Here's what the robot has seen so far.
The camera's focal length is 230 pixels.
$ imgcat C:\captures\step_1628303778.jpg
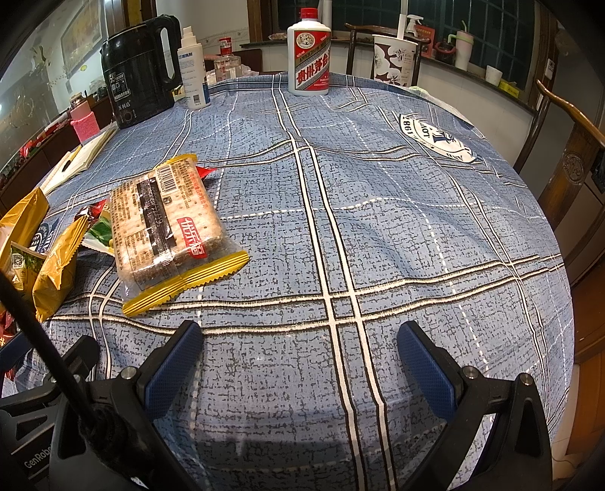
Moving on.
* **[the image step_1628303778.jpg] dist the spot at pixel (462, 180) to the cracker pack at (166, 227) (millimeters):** 277
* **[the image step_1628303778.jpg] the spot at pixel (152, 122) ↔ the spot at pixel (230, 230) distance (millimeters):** 370
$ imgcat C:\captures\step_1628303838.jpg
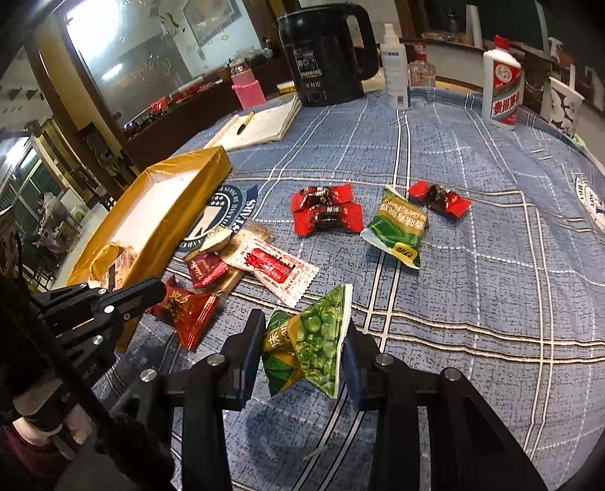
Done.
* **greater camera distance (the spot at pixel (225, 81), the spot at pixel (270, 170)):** spot at pixel (225, 81)
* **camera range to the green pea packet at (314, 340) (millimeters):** 97
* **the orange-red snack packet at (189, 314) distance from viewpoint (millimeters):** 169
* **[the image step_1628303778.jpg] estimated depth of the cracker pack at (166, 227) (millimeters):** 117
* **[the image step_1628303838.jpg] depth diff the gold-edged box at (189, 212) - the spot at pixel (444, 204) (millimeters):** 91
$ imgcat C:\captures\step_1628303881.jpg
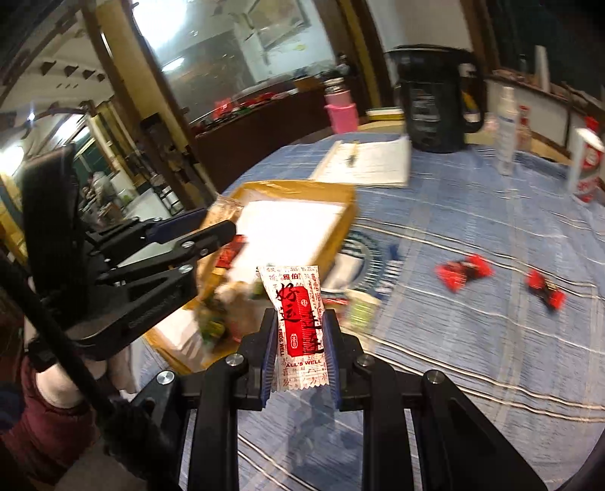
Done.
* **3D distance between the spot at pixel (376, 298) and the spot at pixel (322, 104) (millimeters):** 1462
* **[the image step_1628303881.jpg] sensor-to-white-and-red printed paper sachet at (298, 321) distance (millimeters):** 116
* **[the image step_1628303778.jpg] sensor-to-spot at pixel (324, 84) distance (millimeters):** 334
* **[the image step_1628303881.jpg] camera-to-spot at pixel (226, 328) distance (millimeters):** 215
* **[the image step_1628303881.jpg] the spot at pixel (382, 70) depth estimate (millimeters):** 1262
